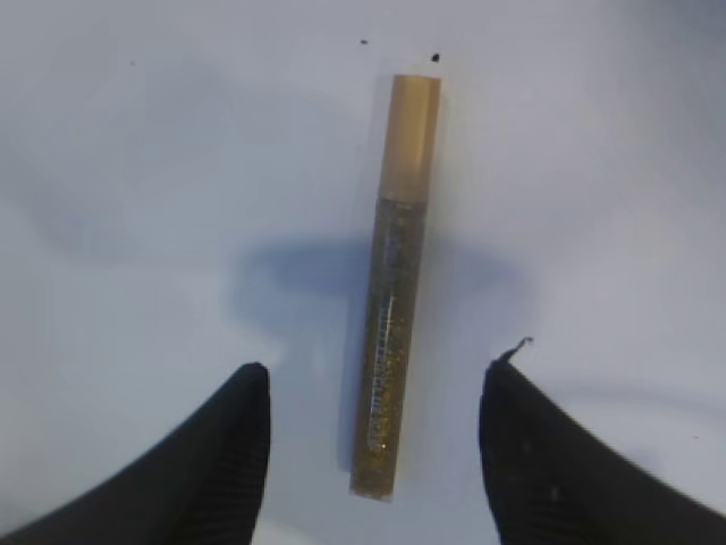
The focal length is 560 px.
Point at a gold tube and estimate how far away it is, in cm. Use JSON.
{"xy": [414, 99], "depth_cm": 14.0}
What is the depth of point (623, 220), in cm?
14.9
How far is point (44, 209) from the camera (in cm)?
18.1
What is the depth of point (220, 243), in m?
0.173
